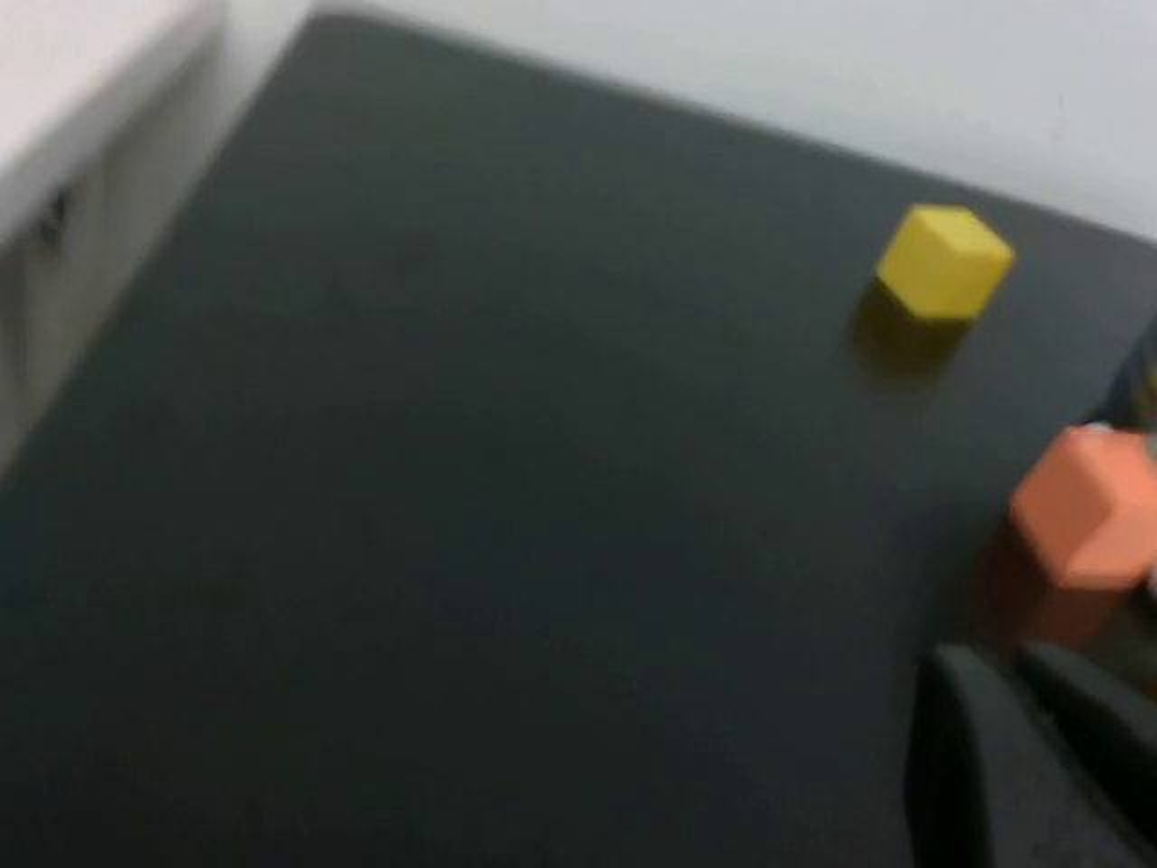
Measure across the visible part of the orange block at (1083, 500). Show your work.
Physical size ≈ 5.5 cm
Edges: (1083, 427), (1083, 586)
Apparent size = 586 - 427 = 159 px
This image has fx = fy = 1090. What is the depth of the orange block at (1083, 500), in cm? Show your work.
Distance = focal length * physical size / apparent size = 1090 * 5.5 / 159 = 37.7 cm
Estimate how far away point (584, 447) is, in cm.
35.5
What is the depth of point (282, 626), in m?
0.26
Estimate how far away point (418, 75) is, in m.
0.55
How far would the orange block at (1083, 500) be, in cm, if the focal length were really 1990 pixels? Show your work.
Distance = focal length * physical size / apparent size = 1990 * 5.5 / 159 = 68.8 cm
